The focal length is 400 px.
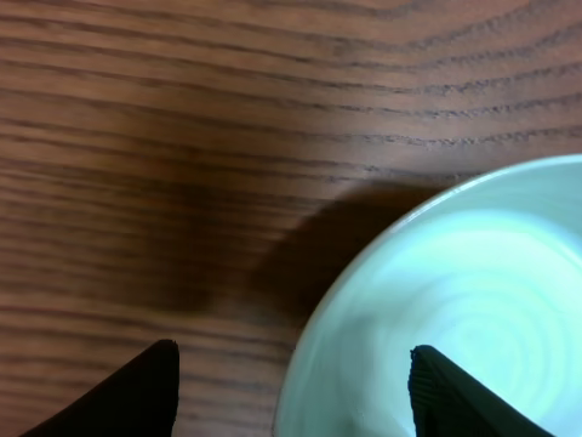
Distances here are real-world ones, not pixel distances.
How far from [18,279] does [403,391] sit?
12.4cm

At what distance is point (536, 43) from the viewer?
0.373ft

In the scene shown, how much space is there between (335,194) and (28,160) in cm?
9.4

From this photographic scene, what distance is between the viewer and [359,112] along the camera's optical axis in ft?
0.383

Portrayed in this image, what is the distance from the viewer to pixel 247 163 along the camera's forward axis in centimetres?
11.9

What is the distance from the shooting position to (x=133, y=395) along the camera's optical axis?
70mm

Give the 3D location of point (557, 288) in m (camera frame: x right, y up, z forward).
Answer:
(0.079, -0.021, 0.114)

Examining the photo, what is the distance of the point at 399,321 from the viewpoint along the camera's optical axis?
117 millimetres

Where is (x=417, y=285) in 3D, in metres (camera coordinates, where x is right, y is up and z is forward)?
(0.037, -0.020, 0.115)

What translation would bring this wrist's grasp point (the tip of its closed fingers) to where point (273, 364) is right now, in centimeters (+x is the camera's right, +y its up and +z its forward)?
(-0.6, -1.2, 2.8)

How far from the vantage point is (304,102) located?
11.7 cm

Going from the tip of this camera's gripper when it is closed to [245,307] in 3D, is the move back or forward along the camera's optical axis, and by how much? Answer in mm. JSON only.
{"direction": "forward", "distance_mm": 27}

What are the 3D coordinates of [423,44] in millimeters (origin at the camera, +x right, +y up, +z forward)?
(39, 51, 115)

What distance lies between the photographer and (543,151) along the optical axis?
0.116m

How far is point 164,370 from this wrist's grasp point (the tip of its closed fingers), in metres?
0.030

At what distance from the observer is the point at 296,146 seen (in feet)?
0.387

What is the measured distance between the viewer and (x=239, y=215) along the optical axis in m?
0.120

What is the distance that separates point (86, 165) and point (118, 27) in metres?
0.042

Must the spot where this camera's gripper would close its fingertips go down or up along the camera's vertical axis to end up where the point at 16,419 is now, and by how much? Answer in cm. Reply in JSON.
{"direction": "down", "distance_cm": 3.1}

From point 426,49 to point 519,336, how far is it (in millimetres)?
90

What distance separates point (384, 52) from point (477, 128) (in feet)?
0.116

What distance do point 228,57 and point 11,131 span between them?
0.230 feet
